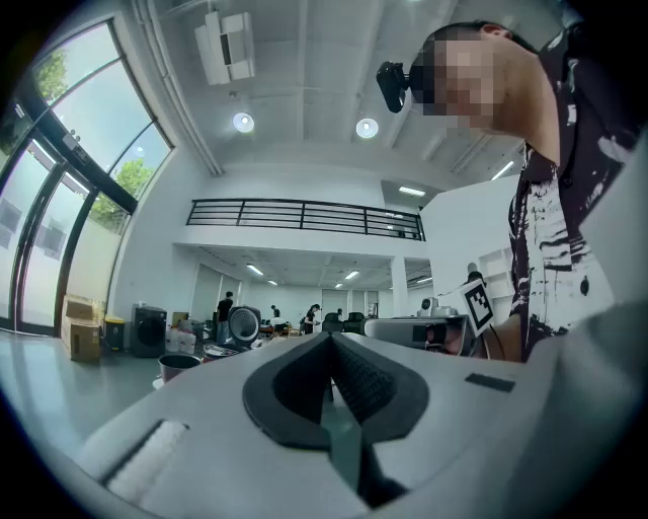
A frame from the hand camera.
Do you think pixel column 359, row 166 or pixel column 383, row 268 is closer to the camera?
pixel column 359, row 166

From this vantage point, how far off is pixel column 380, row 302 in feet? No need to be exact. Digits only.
26

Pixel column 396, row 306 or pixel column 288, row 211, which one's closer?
pixel column 396, row 306

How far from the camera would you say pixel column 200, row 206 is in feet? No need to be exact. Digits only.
11

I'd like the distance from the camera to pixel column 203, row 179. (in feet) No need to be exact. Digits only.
12

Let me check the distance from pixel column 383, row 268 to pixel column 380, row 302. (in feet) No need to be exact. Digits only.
13

